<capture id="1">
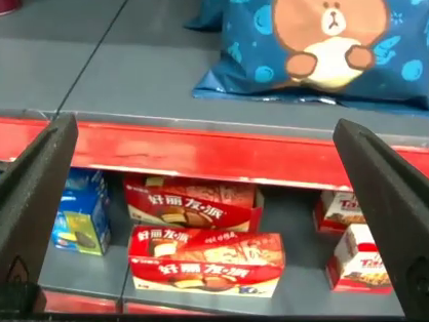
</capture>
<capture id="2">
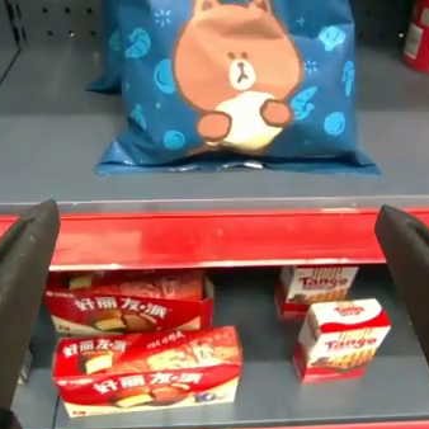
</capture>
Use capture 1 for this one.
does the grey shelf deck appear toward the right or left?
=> Right
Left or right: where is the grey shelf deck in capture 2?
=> Right
